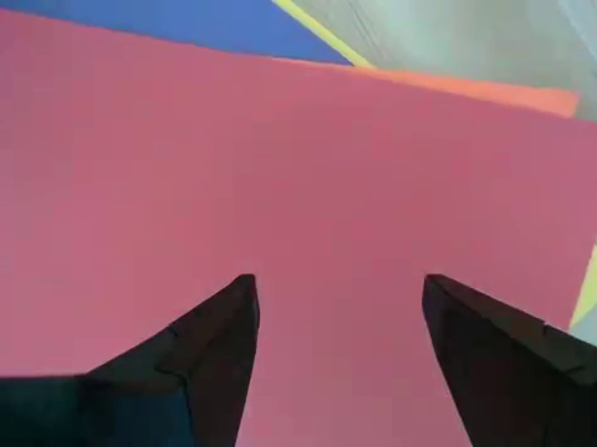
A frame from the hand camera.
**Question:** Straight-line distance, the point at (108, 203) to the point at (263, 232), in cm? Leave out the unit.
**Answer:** 6.8

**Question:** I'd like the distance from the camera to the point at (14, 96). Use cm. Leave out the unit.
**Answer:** 17.5

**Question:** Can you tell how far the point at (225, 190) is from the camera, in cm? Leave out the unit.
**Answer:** 16.3

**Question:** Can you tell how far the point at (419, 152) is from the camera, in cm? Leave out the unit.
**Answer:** 14.9

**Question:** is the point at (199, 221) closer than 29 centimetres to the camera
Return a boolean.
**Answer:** True

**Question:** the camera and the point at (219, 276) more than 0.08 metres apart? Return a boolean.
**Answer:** True

